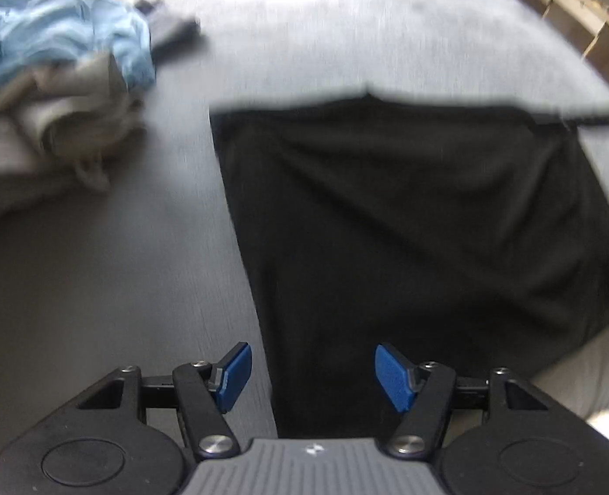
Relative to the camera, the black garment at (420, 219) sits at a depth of twenty-three centimetres.
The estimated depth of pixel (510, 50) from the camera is forty-one centimetres.
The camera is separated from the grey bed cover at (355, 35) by thirty-five centimetres.
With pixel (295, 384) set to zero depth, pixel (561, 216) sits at eight centimetres.
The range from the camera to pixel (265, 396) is eighteen centimetres.
